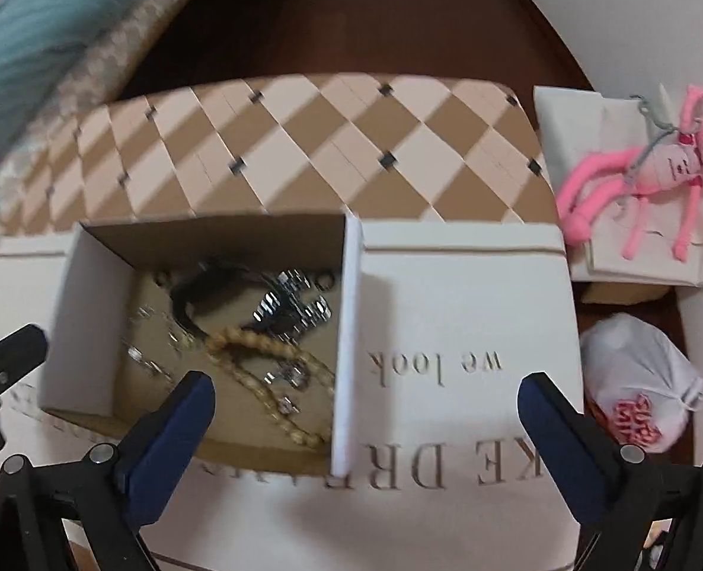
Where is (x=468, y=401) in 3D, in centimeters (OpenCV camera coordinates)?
(6.9, 7.0, 20.4)

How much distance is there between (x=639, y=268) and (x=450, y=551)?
1.782 feet

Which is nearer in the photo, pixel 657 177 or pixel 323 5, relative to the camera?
pixel 657 177

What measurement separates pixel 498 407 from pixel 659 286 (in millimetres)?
586

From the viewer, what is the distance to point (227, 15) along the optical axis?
1138 millimetres

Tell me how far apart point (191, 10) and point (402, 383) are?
1807 mm

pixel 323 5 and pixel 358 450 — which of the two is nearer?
pixel 358 450

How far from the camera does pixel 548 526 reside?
170 mm

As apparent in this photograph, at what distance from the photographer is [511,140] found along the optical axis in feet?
0.882

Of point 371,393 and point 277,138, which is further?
point 277,138

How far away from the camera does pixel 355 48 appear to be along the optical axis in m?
0.983

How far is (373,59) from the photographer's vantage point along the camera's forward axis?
3.144 feet

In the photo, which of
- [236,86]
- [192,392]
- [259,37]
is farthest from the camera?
[259,37]

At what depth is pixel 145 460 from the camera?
0.220ft

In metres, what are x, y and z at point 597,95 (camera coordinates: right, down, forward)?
(0.516, -0.397, 0.564)

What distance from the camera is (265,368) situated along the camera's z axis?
217 mm

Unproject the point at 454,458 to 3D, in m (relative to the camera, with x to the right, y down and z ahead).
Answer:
(0.059, 0.103, 0.192)

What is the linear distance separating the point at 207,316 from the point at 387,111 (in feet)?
0.713

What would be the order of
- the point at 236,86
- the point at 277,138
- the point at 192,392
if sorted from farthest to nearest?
the point at 236,86, the point at 277,138, the point at 192,392

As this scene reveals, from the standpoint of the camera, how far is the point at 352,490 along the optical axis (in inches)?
7.49

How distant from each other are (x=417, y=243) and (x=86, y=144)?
37.0cm

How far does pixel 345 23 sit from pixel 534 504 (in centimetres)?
137.1

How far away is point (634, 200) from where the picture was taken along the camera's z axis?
20.81 inches
